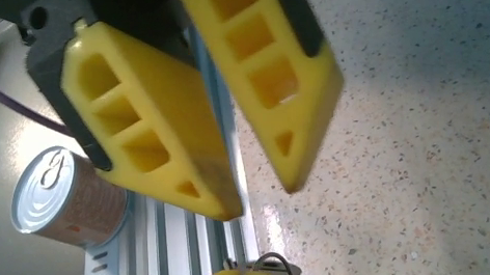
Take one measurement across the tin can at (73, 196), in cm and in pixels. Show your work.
Real size ≈ 9.6 cm
Opposite edges: (18, 183), (126, 210)
Apparent size = √((126 − 18)² + (210 − 183)²) = 111 px
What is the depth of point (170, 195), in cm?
10.8
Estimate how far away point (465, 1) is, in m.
0.287
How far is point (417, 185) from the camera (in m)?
0.250
